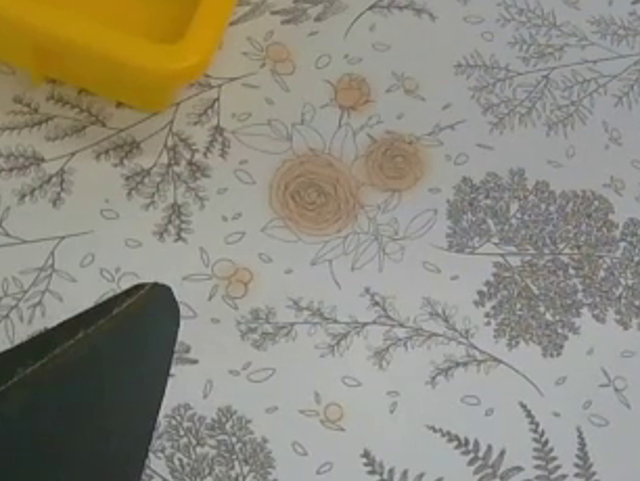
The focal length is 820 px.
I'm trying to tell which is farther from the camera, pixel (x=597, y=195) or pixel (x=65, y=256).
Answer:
pixel (x=597, y=195)
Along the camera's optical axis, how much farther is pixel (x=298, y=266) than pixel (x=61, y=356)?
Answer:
23.3 centimetres
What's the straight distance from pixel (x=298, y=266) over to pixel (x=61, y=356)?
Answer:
23.4 centimetres
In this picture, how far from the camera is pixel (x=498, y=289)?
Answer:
36.0 centimetres
